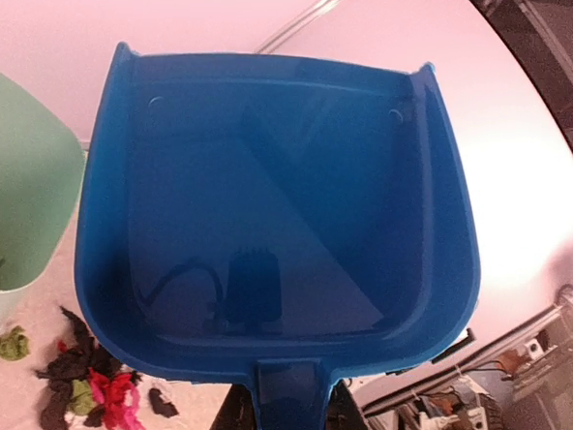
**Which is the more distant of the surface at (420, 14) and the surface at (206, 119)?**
surface at (420, 14)

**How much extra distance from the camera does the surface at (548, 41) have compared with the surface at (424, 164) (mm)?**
1909

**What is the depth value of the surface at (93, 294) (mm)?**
78

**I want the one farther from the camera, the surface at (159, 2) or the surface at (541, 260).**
surface at (541, 260)

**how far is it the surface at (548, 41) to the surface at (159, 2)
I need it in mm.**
3089

